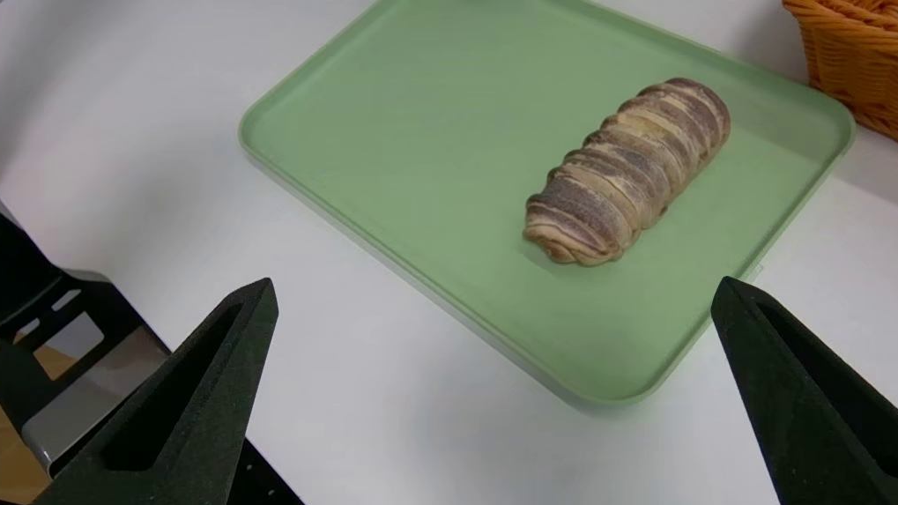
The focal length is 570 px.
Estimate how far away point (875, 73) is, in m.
0.323
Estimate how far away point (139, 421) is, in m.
0.083
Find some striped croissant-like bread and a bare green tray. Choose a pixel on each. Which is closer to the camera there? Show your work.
Striped croissant-like bread: at (620, 177), depth ≈ 33.3 cm
Bare green tray: at (417, 129), depth ≈ 43.7 cm
Comparison: 33.3 < 43.7
Answer: striped croissant-like bread
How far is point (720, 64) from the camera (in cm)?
40.5
